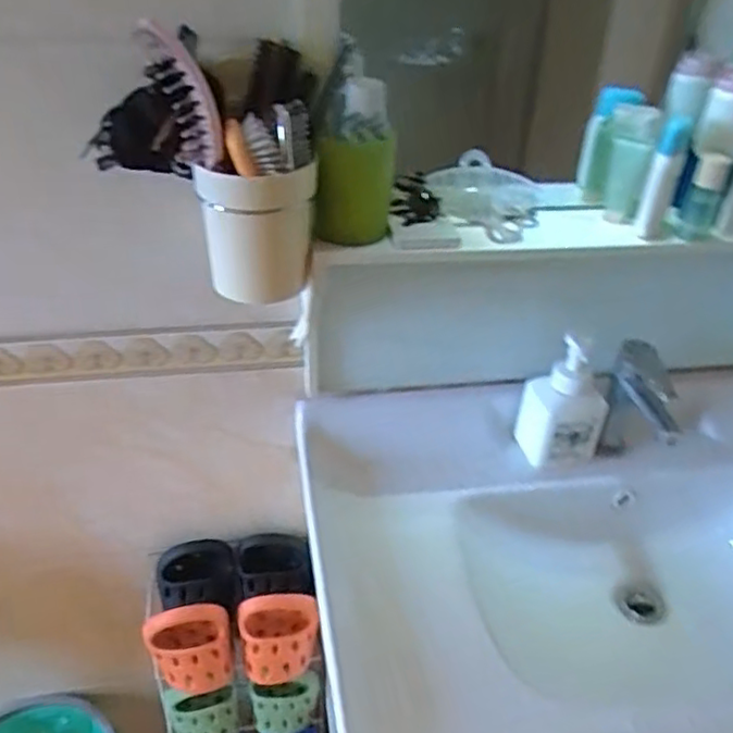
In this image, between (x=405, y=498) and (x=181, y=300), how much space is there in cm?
34.4

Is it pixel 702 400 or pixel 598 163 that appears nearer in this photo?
pixel 598 163

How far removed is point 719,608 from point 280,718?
63.9 cm

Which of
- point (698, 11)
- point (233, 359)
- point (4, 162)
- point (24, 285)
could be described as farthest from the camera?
point (698, 11)

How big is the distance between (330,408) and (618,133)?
1.481 ft

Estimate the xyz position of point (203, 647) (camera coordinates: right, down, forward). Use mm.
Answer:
(-210, 363, 912)

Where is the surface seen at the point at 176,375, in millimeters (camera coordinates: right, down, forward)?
(-227, 11, 846)

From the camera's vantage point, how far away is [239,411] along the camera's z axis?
2.911 ft

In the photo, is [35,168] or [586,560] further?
[586,560]

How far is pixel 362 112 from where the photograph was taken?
649mm

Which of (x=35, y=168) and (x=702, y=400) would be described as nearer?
(x=35, y=168)

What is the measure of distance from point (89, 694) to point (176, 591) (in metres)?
0.36

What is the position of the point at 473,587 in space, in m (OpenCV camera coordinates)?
(0.119, 0.247, 0.788)

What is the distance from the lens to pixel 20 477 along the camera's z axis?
0.88m

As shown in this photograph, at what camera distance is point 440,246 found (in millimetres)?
695

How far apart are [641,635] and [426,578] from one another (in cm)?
28.0

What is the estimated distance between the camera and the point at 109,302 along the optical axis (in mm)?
770

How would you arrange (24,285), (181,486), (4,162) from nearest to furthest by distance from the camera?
(4,162), (24,285), (181,486)

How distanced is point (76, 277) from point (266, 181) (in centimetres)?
26.5

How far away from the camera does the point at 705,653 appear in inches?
31.98

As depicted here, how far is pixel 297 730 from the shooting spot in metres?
1.07

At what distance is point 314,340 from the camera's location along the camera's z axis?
0.81 meters

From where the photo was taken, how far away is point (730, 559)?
86.1cm
